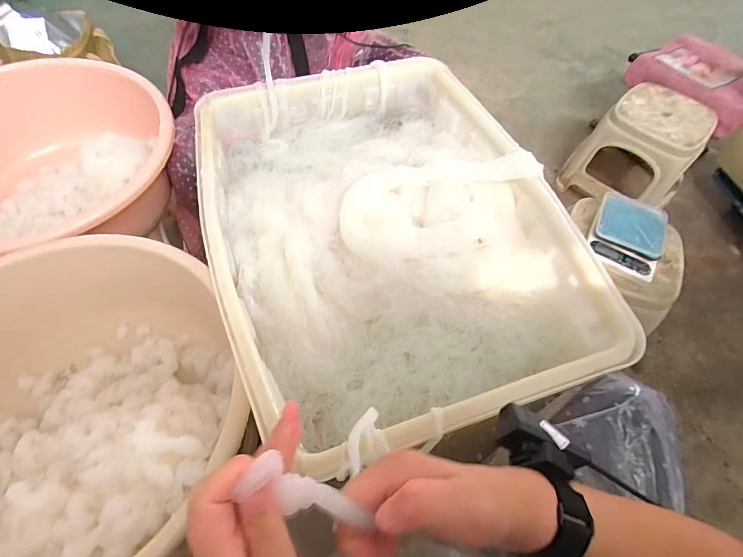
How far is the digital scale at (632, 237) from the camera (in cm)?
80.9
